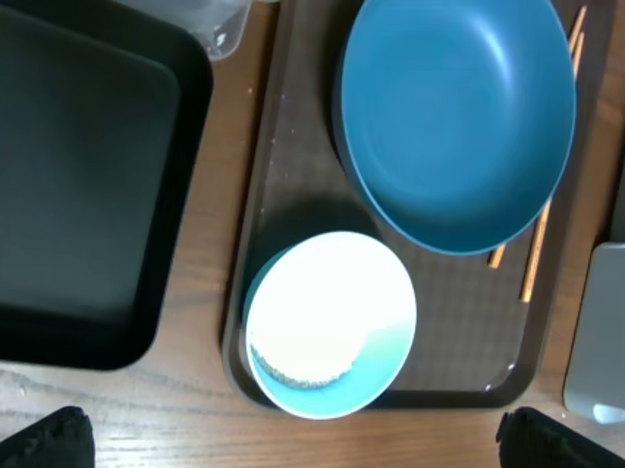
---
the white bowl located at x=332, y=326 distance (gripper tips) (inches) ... 10
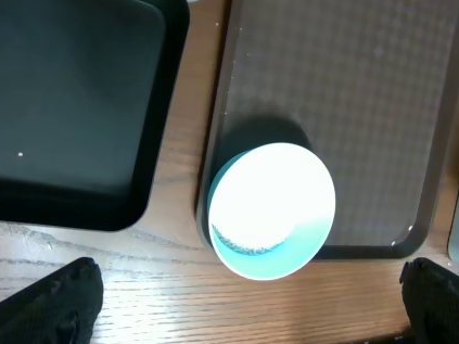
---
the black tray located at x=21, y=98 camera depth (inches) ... 10
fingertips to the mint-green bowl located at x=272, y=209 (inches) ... 10
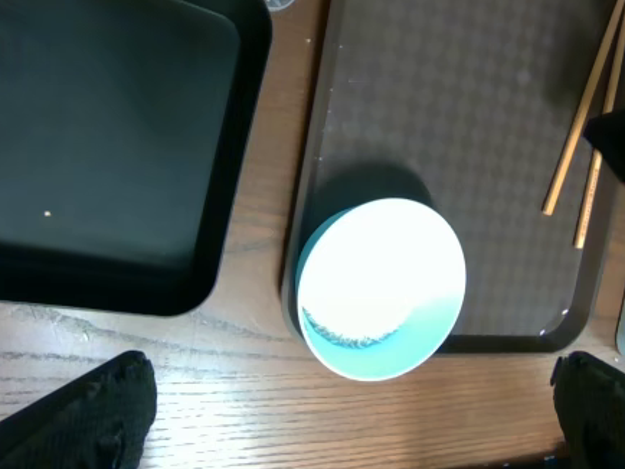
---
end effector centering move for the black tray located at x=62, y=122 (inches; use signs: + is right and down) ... -6, 0
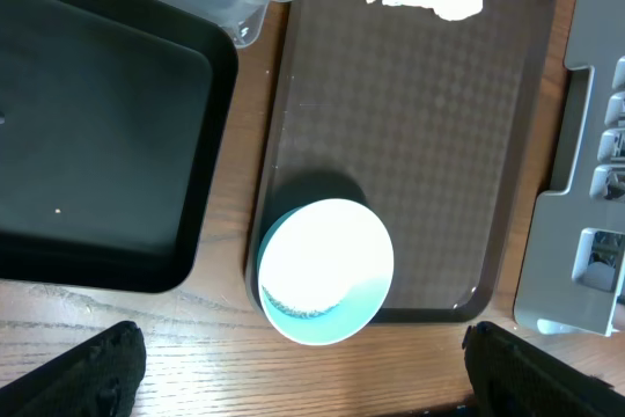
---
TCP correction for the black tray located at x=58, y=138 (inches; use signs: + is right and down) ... -7, 0
